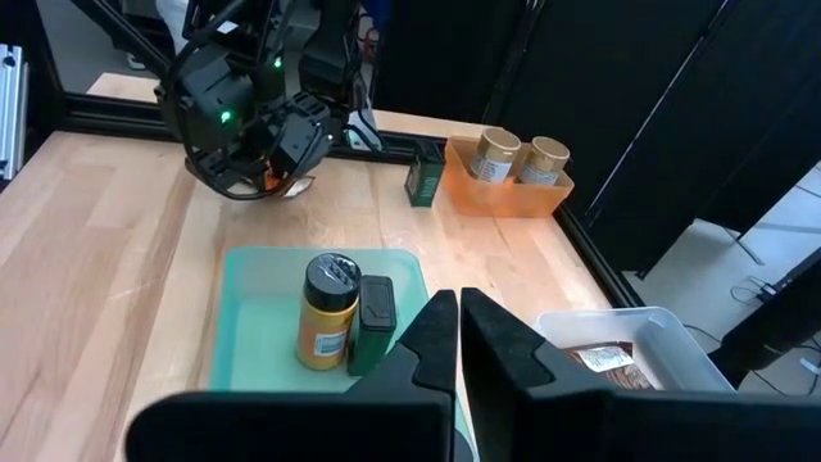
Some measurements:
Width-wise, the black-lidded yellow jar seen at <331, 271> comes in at 0.042 meters.
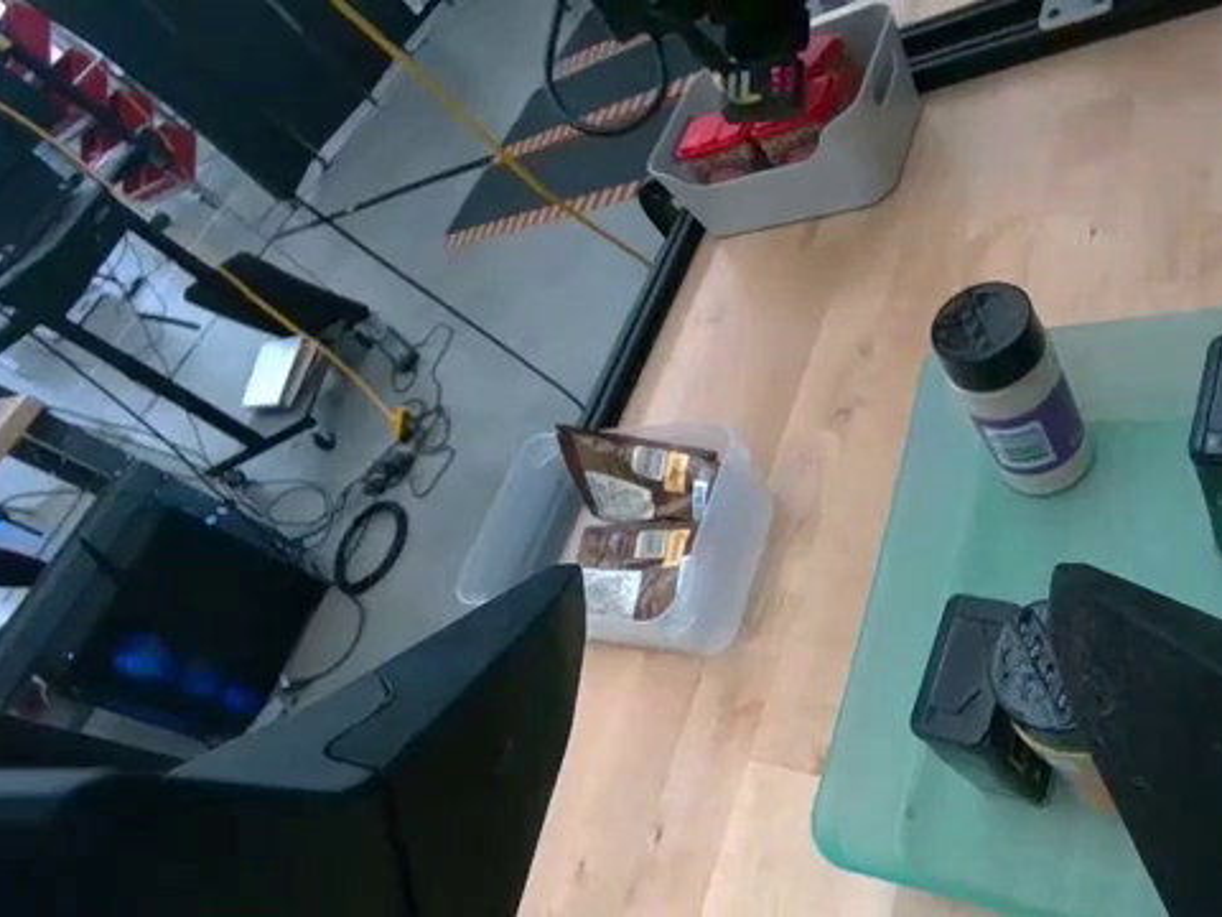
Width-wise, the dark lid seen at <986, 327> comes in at 0.043 meters.
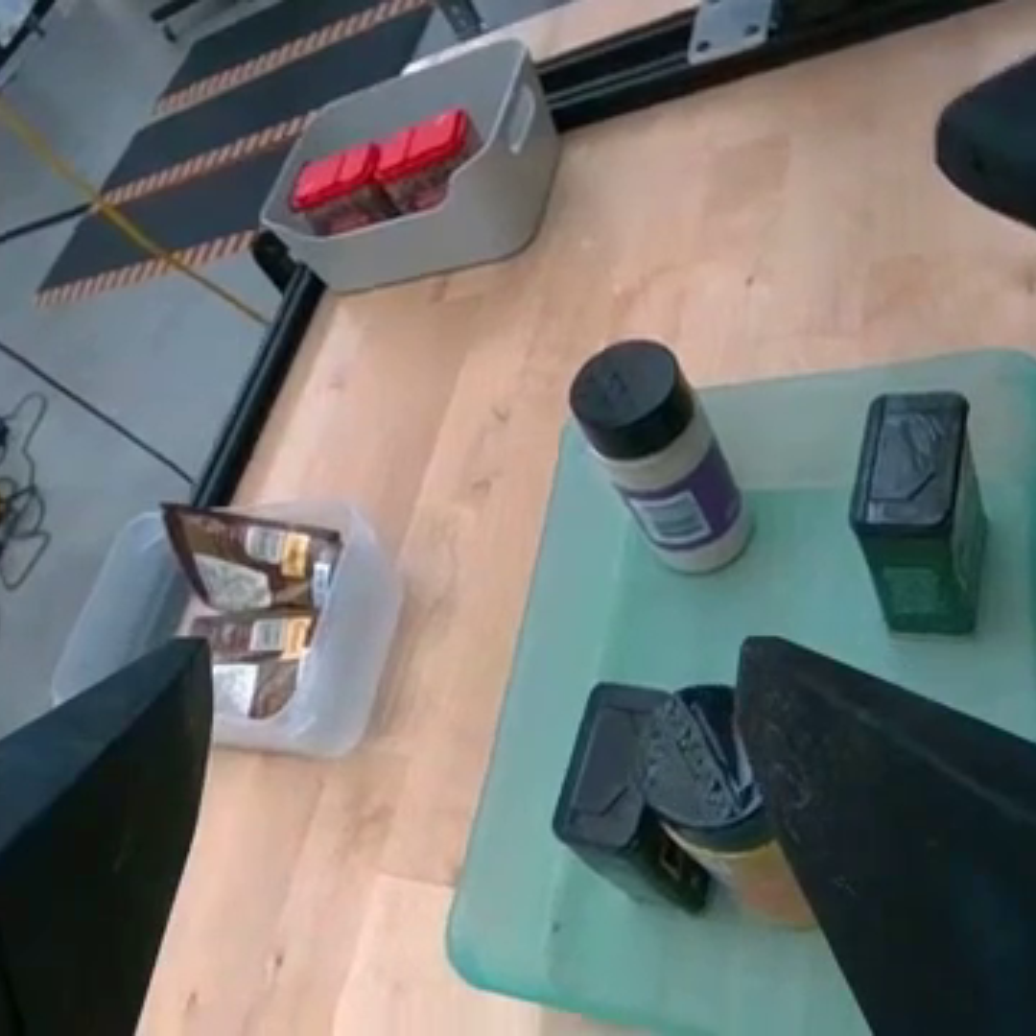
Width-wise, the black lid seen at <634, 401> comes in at 0.041 meters.
